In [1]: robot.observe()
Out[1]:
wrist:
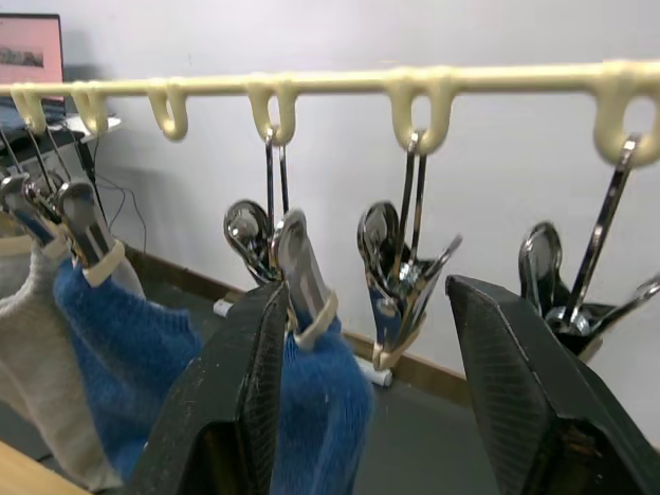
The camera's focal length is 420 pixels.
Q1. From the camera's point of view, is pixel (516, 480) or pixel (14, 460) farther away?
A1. Pixel (14, 460).

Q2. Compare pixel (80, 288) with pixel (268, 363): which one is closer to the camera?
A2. Pixel (268, 363) sits closer.

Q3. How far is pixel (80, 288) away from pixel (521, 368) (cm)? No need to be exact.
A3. Estimated: 18 cm.

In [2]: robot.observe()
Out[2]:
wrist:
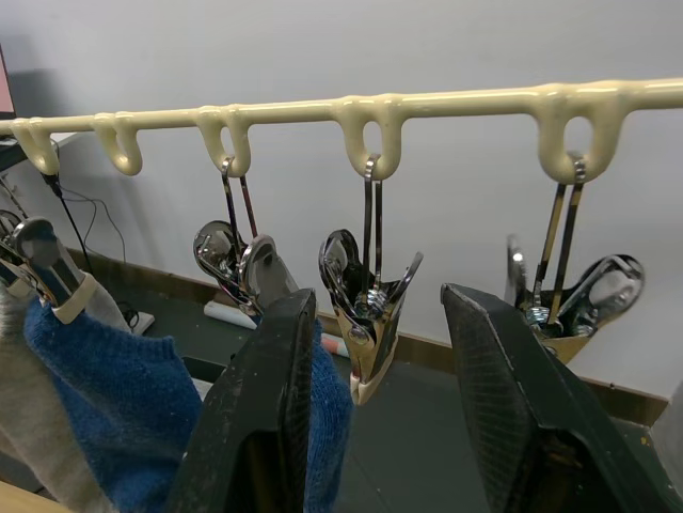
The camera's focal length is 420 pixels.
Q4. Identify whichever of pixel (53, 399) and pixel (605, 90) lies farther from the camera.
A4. Looks like pixel (53, 399).

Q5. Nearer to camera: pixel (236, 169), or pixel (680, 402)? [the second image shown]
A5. Pixel (236, 169), by the look of it.

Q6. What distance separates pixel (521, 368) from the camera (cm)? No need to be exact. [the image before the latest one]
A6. Estimated at 7 cm.

